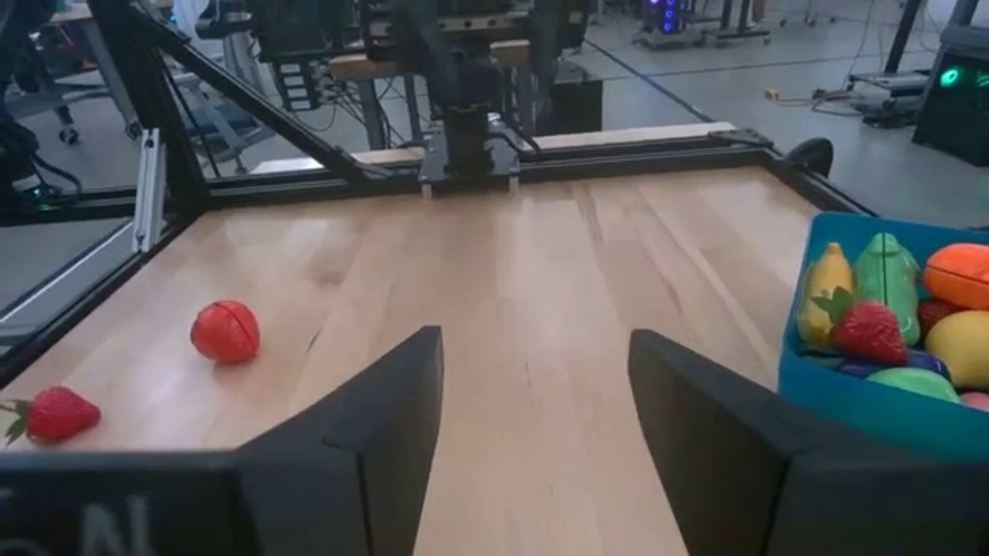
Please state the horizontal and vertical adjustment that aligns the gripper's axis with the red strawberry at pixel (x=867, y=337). 7.9 inches right and 2.9 inches down.
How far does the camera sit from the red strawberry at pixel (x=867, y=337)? Approx. 11.0 inches.
